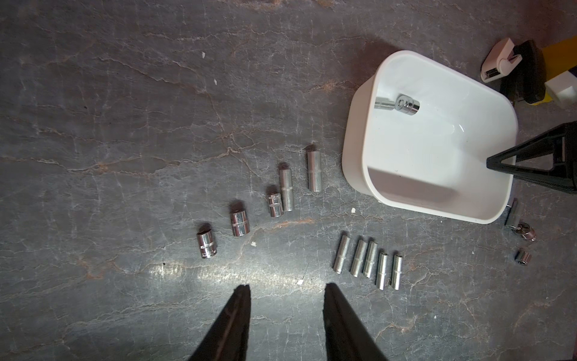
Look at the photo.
How far do I shift left or right to line up with the long socket located at (345, 239) in centimeters? Digits only. Count right as positive.

8.0

how far to the short socket located at (207, 245) from the fingertips
I need it in centimeters. Digits only.

14.9

i need the depth for the long socket located at (345, 239)
I need it in centimeters. Digits only.

27.3

